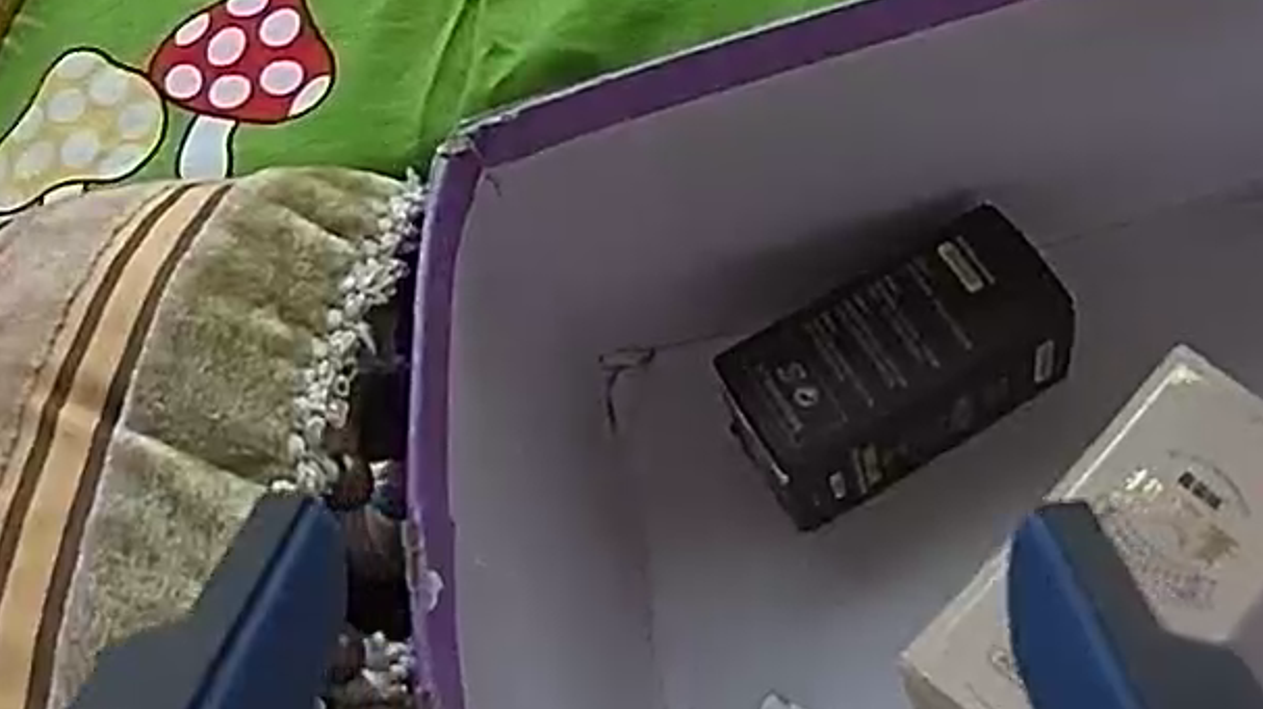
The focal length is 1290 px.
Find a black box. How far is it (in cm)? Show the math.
Location: (895, 362)
Endpoints: (750, 455), (1050, 269)
Size in pixels = √((1050 − 750)² + (455 − 269)²) = 353 px
True size ≈ 8.6 cm
Distance from the camera = focal length × true size ÷ size in pixels = 1290 × 8.6 ÷ 353 = 31.4 cm
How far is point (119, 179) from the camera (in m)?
0.301
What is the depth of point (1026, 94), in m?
0.294
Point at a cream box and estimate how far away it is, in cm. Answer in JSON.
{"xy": [1182, 529], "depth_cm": 24.6}
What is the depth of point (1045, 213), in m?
0.330
